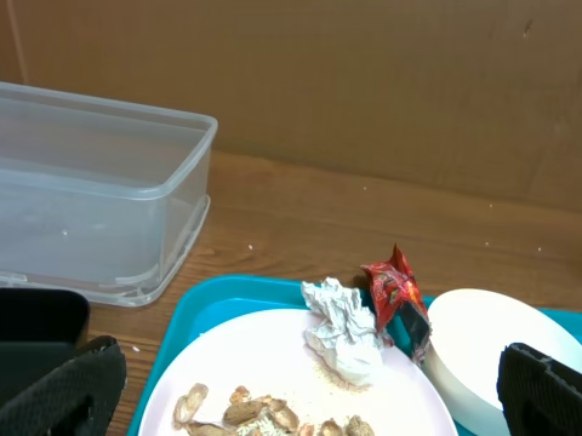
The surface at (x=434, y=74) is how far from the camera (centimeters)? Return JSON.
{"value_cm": 53.6}

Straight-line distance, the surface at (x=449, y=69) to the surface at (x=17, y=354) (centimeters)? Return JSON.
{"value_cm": 56.1}

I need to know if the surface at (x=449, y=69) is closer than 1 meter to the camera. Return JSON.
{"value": true}

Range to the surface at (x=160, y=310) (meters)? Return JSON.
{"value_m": 0.319}

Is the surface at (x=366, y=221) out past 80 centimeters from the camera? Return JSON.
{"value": false}

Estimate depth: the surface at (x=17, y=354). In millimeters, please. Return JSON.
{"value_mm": 266}

